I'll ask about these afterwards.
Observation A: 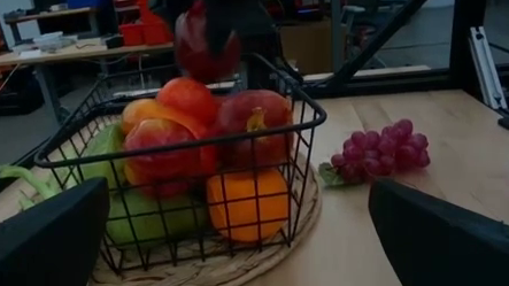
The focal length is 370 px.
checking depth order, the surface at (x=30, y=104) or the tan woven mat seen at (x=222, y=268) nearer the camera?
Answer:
tan woven mat seen at (x=222, y=268)
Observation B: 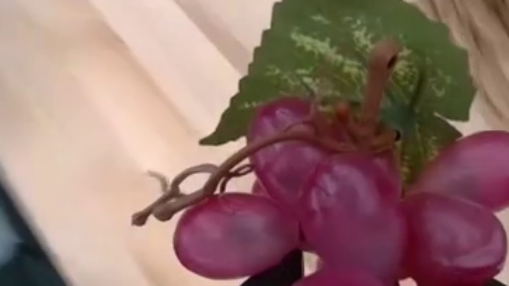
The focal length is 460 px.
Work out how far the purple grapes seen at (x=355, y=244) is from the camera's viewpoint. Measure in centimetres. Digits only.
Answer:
7.3
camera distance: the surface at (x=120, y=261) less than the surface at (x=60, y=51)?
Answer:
yes
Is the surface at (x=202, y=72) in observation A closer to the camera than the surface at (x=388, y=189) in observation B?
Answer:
no
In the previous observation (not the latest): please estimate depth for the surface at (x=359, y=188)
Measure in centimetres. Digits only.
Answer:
45.2
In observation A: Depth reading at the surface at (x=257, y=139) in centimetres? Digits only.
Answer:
32.1
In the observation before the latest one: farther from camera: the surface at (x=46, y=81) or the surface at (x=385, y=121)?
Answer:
surface at (x=46, y=81)
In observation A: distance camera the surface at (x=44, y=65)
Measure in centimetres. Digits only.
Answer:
314.6
